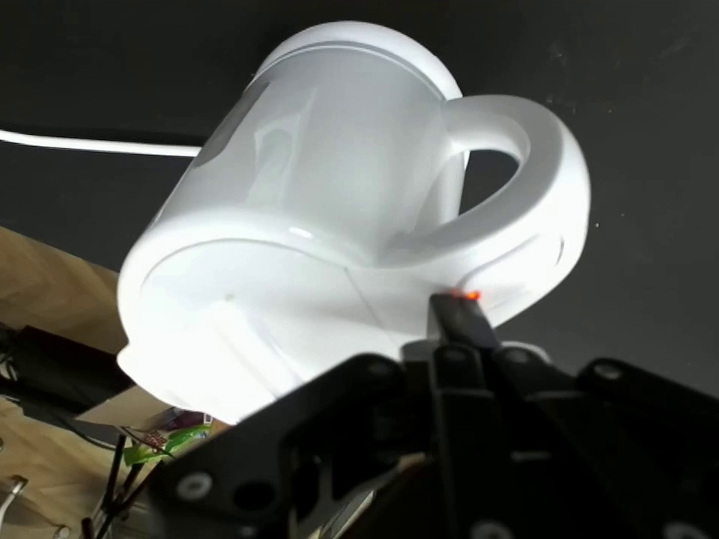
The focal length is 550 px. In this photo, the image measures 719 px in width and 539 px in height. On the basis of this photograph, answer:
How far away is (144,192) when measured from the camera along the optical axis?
0.393m

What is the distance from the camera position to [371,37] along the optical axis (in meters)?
0.281

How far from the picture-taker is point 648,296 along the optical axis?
377mm

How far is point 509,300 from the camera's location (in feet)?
0.588

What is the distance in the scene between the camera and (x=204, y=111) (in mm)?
343

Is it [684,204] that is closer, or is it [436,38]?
[436,38]

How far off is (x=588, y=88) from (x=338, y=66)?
0.451 feet

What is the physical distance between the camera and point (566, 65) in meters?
0.289

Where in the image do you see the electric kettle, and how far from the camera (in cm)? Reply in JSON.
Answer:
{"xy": [340, 156], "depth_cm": 20.2}

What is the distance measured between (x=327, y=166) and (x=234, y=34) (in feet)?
0.523

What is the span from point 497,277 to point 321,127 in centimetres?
9.2

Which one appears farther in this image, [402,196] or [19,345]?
[19,345]

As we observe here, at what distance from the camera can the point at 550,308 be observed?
399 millimetres

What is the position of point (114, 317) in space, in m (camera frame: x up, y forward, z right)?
(-0.148, 1.709, -0.764)

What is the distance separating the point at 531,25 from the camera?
0.279 metres

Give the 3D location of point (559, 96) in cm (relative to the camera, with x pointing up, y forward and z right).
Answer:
(9.4, 30.0, 10.8)

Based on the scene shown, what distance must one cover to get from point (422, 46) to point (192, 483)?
0.871ft

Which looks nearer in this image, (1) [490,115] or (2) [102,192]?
(1) [490,115]

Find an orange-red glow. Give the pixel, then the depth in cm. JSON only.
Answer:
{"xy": [473, 295], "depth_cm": 17.0}
